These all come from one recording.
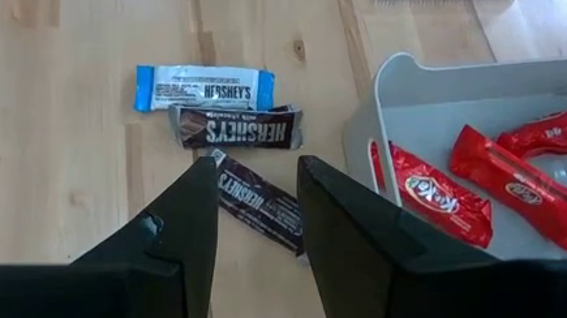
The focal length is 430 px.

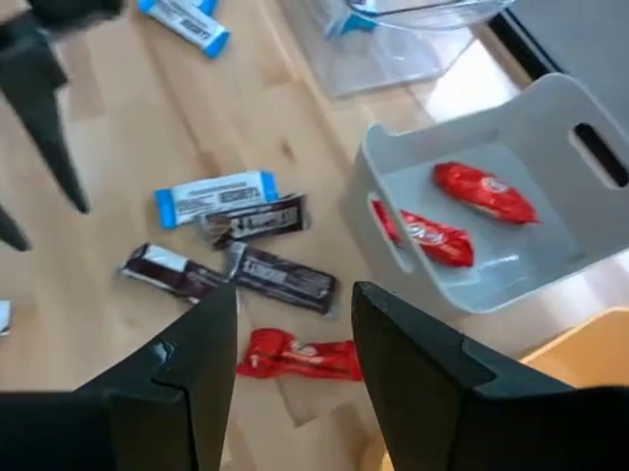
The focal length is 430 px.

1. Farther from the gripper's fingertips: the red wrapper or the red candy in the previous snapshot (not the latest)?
the red wrapper
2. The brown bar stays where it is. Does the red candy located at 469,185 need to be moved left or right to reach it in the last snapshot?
left
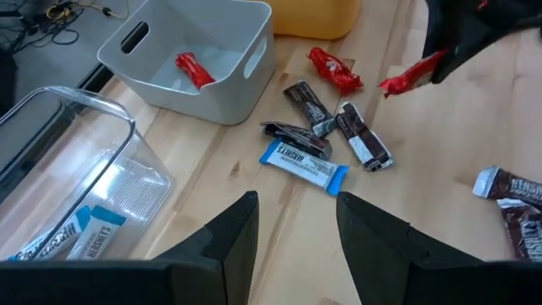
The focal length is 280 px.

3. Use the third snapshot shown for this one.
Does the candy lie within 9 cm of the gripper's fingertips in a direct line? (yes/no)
no
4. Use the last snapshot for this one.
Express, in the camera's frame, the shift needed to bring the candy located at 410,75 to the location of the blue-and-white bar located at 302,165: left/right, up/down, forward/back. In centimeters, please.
9.3 cm to the left / 8.3 cm down / 4.1 cm forward
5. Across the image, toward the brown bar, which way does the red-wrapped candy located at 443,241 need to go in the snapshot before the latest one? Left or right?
left
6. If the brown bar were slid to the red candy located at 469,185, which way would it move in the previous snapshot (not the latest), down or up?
up
